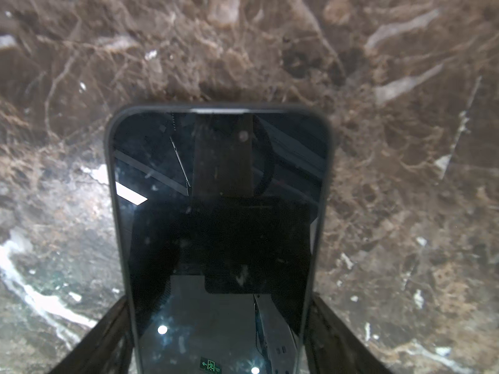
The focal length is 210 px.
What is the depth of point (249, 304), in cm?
9.0
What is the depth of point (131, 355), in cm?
8.7
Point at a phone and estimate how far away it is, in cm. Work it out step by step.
Pixel: (220, 173)
Edges: (117, 239), (319, 239)
Apparent span = 319 - 117 = 202 px
Physical span ≈ 8.2 cm
Depth = focal length · physical span / apparent span = 210 · 8.2 / 202 = 8.5 cm
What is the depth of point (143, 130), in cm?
7.4
